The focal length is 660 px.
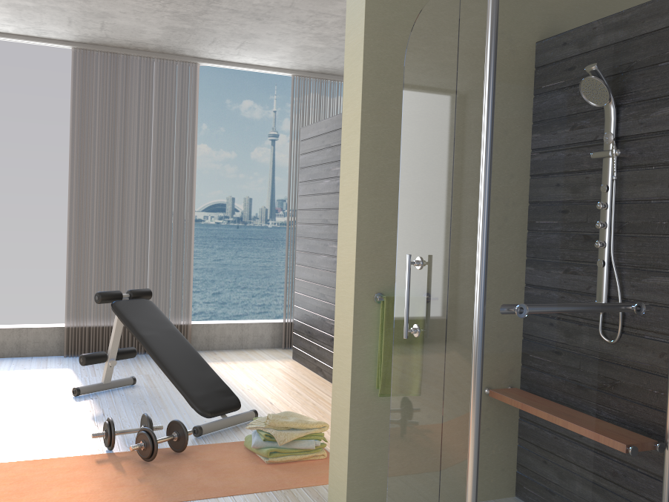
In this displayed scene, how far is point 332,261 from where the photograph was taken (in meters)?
5.28

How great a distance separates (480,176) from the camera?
201cm

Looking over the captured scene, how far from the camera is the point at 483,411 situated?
2.04m

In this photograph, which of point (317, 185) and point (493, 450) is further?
point (317, 185)

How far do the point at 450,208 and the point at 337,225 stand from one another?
3067 mm

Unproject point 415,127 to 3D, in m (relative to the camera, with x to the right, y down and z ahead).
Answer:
(0.29, -0.45, 2.38)

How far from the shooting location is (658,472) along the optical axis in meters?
2.33

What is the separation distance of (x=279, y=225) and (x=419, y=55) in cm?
3362

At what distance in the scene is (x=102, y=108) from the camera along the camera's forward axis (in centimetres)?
583

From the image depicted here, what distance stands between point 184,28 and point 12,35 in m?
1.56

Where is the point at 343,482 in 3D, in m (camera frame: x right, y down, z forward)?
(0.04, 1.00, 2.84)

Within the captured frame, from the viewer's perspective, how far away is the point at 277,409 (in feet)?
14.6

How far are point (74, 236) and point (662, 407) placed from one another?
4.93 m

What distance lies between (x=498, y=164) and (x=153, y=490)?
7.11ft

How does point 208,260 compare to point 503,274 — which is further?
point 208,260

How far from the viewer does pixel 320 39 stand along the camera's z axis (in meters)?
5.34

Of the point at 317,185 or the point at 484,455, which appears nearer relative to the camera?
the point at 484,455

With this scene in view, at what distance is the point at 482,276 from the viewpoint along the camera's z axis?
2010 mm

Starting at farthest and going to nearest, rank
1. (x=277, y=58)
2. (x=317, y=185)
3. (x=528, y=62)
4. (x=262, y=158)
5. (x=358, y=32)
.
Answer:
(x=262, y=158) > (x=277, y=58) > (x=317, y=185) > (x=358, y=32) > (x=528, y=62)

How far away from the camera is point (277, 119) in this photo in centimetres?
3566

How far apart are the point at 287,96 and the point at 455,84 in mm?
34412

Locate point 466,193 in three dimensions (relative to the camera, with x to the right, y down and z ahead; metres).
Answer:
(0.41, -0.18, 2.08)

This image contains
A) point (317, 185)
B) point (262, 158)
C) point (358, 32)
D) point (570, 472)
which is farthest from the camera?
point (262, 158)
